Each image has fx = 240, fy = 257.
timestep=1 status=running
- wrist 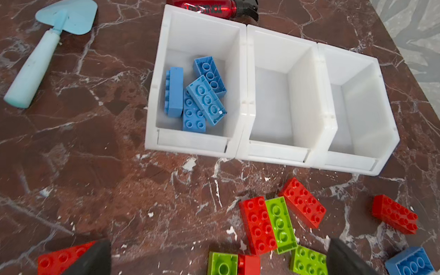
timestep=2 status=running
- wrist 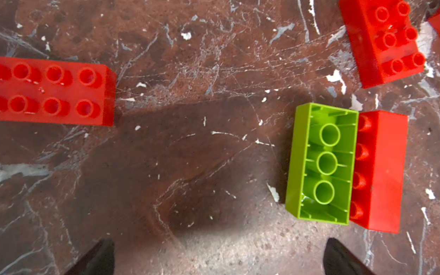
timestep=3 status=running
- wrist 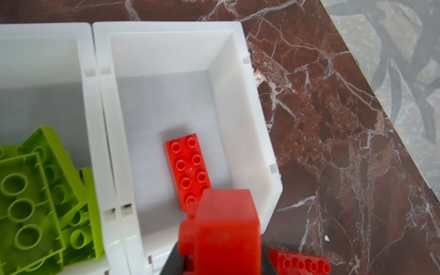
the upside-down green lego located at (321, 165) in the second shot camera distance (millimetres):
148
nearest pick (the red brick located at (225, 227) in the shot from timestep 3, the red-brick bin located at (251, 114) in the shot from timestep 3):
red brick
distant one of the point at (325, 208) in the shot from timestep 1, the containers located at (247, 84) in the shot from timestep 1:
point at (325, 208) in the shot from timestep 1
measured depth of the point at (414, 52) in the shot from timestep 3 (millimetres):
350
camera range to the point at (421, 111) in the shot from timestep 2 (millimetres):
175
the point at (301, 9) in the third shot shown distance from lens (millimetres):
339
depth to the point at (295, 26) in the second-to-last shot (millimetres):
162
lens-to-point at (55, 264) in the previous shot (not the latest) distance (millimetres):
144
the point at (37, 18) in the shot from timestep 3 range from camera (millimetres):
220
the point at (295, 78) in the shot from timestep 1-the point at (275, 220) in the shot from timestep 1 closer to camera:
point at (275, 220) in the shot from timestep 1
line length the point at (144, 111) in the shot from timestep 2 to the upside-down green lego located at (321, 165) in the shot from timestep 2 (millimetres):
115
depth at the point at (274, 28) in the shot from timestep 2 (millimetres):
160
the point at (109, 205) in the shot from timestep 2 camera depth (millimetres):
147
